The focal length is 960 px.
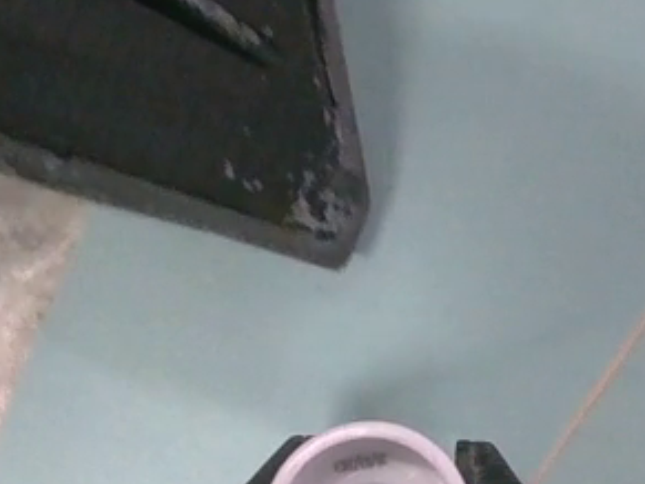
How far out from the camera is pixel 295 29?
0.425 ft

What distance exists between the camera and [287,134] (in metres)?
0.133

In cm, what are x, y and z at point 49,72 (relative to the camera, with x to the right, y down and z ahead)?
(-2.7, -1.7, 10.3)

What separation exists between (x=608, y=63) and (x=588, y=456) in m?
0.066

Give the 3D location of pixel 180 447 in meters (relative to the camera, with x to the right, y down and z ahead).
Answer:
(-0.024, 0.035, 0.163)

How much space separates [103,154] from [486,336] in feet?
0.247

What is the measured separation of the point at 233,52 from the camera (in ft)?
0.403

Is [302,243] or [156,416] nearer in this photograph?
[302,243]

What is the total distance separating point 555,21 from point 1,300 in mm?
101

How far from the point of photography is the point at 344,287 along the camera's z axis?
0.160 m

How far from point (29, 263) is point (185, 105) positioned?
58mm

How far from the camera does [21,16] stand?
10.0cm

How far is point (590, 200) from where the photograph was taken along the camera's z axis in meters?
0.157

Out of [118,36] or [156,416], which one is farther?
[156,416]

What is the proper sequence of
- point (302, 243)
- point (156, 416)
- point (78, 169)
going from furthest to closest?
point (156, 416) → point (302, 243) → point (78, 169)

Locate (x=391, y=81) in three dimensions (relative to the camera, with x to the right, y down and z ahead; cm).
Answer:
(1.1, -2.6, 15.8)

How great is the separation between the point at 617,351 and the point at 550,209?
0.088ft

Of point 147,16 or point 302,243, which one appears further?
point 302,243

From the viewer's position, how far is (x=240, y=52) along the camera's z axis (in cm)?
12.3

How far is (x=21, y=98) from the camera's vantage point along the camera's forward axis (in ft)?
0.331

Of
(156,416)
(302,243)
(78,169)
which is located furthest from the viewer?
(156,416)

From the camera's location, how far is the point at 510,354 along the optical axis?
0.522 ft

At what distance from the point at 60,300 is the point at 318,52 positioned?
0.206 ft
